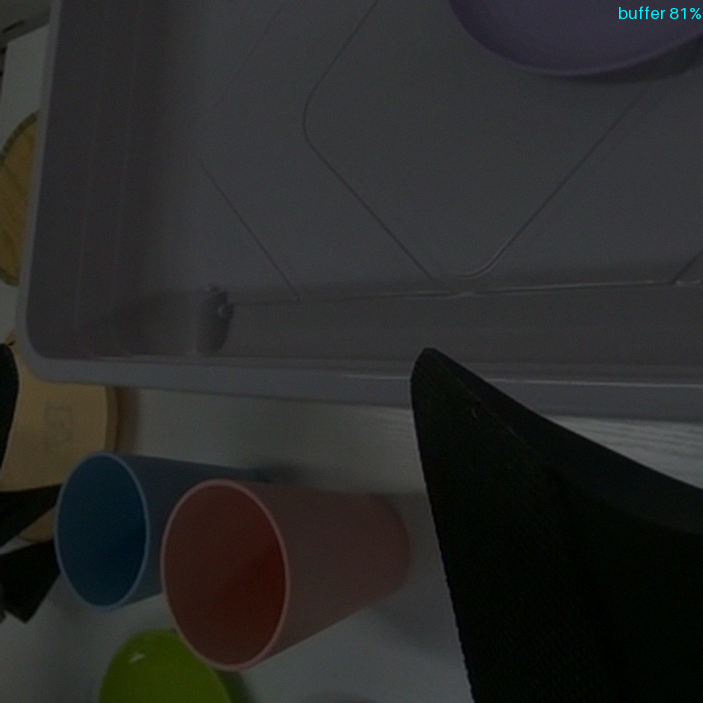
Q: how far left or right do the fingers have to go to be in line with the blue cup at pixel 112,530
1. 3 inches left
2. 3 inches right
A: 1
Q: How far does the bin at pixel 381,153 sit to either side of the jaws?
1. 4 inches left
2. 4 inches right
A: 2
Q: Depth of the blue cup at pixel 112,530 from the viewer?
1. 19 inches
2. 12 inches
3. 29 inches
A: 1
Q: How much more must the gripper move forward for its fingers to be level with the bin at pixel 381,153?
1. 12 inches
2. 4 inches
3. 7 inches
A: 1
